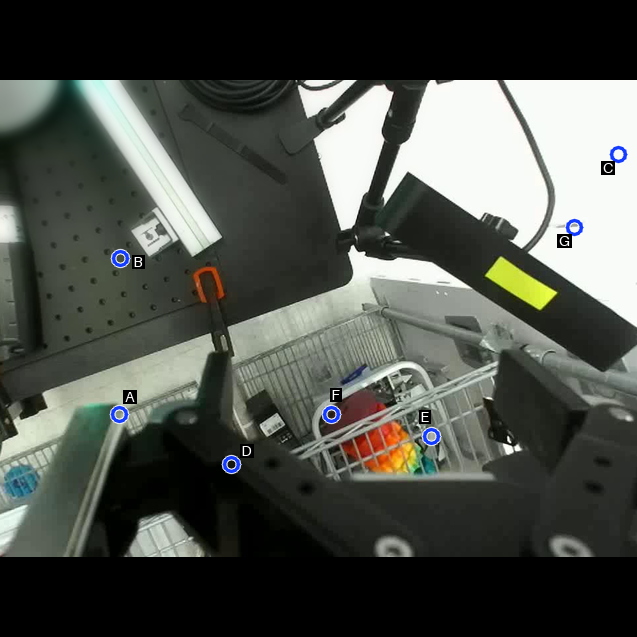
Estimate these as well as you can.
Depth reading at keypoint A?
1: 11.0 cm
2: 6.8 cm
1

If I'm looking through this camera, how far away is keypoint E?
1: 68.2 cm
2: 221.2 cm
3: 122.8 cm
3

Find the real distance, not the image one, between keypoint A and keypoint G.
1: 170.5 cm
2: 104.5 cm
1

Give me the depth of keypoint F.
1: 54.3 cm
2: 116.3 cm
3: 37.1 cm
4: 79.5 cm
2

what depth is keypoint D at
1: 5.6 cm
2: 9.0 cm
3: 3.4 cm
2

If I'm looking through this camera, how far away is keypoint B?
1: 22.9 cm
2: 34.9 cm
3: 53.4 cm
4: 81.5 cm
3

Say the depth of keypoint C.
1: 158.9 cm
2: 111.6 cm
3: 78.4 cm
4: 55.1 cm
1

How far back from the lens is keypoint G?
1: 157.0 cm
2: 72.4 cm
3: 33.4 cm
1

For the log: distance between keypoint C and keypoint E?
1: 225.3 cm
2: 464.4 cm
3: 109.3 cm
3

